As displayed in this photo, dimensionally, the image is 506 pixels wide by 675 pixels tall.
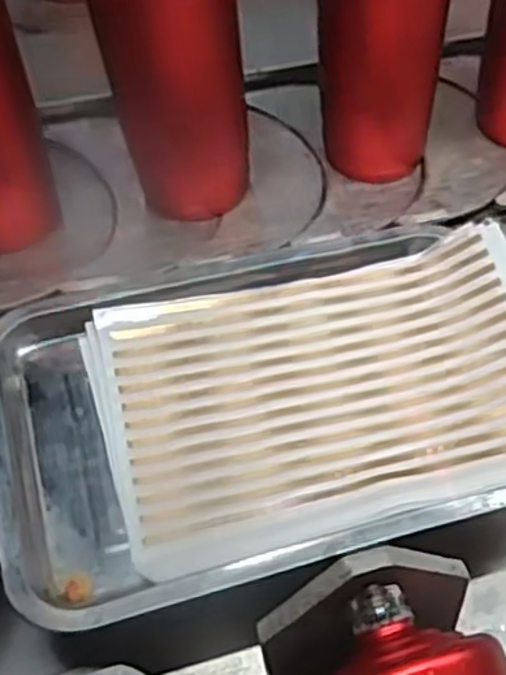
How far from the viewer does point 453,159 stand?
2.070 ft

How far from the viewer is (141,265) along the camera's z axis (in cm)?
56.6

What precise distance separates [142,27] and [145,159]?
0.092 m

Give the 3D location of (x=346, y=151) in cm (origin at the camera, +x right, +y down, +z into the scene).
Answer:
(7.0, -13.1, 61.5)

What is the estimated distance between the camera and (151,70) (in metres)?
0.532

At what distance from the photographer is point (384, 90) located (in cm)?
57.8

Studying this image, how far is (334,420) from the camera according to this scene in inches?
17.94

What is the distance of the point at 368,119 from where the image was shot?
59.4 centimetres

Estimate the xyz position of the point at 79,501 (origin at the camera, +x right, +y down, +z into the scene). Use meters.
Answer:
(-0.090, 0.087, 0.439)

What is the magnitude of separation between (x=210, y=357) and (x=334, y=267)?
3.95 inches

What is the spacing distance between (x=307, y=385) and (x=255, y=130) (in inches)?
10.43

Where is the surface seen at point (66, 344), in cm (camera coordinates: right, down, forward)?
(-10.7, 0.6, 50.8)

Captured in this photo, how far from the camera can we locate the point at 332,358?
0.484m

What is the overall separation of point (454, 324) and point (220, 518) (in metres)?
0.182

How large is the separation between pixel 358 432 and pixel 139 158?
0.830 ft

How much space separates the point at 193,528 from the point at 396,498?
105 mm

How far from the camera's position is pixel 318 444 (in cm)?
44.7

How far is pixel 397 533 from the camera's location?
1.300 ft
